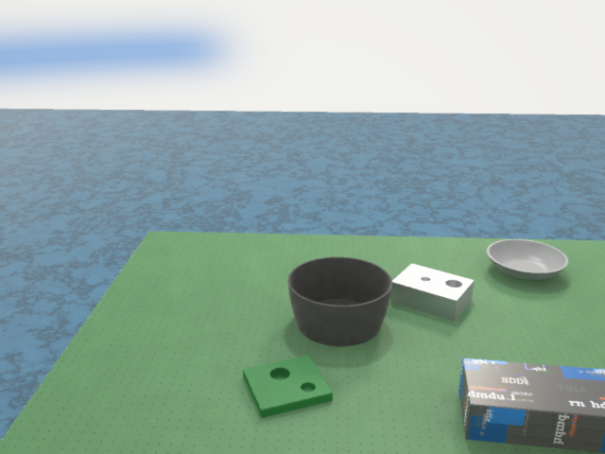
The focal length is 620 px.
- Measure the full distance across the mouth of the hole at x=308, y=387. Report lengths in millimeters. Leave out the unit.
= 15
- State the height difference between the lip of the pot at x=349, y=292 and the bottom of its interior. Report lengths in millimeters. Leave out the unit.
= 52
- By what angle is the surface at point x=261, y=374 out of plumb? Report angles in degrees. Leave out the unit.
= 90
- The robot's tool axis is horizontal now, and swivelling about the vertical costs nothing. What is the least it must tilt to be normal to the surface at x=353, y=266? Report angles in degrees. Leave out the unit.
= 5
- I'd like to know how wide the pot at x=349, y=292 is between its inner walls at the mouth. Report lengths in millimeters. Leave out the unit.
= 113
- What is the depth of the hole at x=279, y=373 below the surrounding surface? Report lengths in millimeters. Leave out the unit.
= 9
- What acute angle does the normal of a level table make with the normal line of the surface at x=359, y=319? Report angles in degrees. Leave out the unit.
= 82
